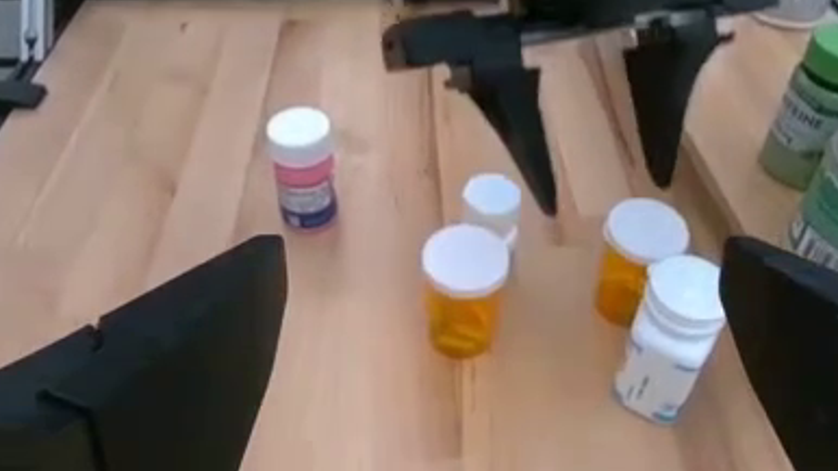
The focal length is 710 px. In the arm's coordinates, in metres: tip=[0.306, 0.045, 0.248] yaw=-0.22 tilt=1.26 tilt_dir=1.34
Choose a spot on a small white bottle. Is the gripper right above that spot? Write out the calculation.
Small white bottle: pixel (680, 317)
Going straight down, the gripper lands: below the picture
Error right in the picture ≈ 0.102 m
Error up in the picture ≈ 0.132 m
Picture right, in the arm's axes = (cos(yaw), sin(yaw)) = (cos(-0.22), sin(-0.22)) = (0.976, -0.218)
Picture up, in the arm's axes = (-sin(yaw), cos(yaw)) = (0.218, 0.976)
Move = error right × picture right + error up × picture up = 0.102 × (0.976, -0.218) + 0.132 × (0.218, 0.976) = (0.128, 0.107) m
Target = tip + move = (0.306, 0.045) + (0.128, 0.107) = (0.434, 0.152) m
Distance to move = √(0.128² + 0.107²) = 0.167 m
Lined up (within 0.02 m)? 0.167 ≥ 0.02, so no
